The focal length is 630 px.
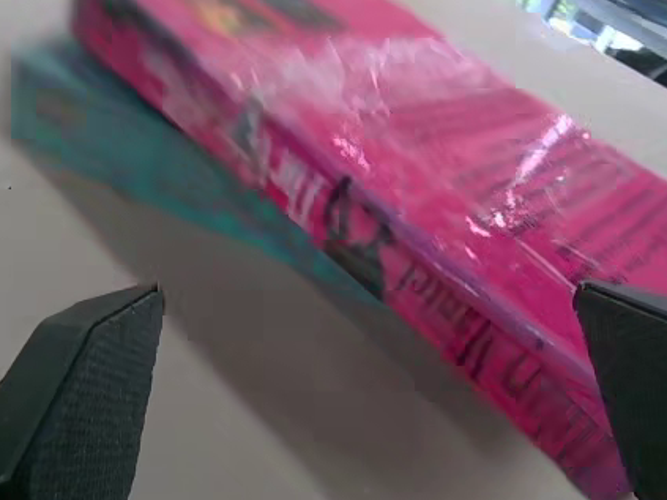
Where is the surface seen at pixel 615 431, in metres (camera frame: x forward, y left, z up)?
(0.090, -0.041, -0.026)

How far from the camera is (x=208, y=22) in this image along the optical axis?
22.6 centimetres

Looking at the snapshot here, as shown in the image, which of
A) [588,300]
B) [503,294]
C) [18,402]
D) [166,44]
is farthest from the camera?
[166,44]

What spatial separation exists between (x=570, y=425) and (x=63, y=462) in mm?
121

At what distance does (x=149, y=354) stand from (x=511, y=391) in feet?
0.323

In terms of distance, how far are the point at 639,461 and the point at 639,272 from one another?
0.438 feet

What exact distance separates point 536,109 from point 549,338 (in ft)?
0.550

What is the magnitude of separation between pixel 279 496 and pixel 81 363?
0.324ft

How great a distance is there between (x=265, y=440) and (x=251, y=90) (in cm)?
10.8

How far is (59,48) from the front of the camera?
238 millimetres

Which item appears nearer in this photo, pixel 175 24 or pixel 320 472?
pixel 320 472

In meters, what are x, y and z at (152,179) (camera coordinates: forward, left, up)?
(0.223, 0.066, 0.026)

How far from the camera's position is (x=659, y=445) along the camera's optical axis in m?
0.078

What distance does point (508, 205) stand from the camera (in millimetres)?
203

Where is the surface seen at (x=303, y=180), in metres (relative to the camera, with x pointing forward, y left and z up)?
(0.186, 0.009, 0.021)

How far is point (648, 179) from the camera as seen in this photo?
26.9 cm

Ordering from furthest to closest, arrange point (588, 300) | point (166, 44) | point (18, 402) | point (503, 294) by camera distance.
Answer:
1. point (166, 44)
2. point (503, 294)
3. point (588, 300)
4. point (18, 402)

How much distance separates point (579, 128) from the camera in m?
0.287

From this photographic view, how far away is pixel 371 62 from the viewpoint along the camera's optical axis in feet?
0.853

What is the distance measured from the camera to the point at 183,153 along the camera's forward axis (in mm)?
223

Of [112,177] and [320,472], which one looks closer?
[320,472]

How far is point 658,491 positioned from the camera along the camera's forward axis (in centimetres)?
7.9

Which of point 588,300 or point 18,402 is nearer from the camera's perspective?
point 18,402
